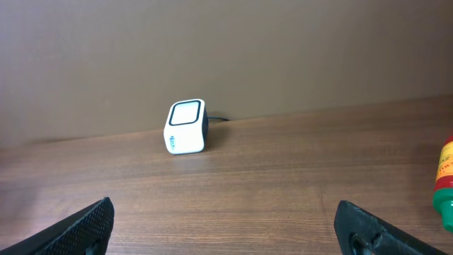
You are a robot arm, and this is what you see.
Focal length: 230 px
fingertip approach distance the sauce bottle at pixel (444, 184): 148 mm
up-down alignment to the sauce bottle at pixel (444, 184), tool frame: 104 mm down
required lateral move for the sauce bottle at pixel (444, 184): Right
